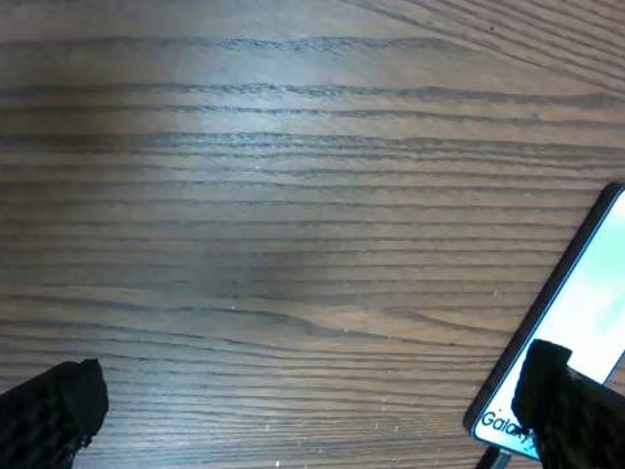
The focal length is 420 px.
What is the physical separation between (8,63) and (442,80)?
6.31 inches

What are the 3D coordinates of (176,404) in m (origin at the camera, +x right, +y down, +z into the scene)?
(-0.059, 0.073, 0.178)

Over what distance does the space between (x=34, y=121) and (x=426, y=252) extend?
0.166m

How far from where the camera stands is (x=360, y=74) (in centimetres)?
16.9

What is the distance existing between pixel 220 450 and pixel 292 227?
10.9cm

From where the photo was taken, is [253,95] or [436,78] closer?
[253,95]

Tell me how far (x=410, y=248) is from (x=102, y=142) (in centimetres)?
13.5

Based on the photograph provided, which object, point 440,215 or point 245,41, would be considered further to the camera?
point 440,215

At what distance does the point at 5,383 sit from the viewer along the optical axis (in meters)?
0.153

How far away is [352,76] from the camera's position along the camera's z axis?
0.549ft

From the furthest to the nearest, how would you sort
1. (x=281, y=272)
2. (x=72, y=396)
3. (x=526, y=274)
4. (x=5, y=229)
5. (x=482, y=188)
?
(x=526, y=274) > (x=482, y=188) > (x=281, y=272) > (x=5, y=229) > (x=72, y=396)

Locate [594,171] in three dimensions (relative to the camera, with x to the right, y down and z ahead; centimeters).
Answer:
(14.5, -3.3, 22.2)

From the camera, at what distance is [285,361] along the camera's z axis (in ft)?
0.626

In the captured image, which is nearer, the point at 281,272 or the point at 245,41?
the point at 245,41

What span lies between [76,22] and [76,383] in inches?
4.48

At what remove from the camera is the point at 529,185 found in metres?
0.211

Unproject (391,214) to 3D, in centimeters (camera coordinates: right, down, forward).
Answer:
(3.5, -0.9, 18.9)

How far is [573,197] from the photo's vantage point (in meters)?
0.222

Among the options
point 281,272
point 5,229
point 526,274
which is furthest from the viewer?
point 526,274

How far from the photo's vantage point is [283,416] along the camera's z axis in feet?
0.650

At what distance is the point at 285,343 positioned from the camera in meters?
0.188

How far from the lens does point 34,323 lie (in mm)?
152

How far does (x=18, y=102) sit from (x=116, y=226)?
5.0 centimetres
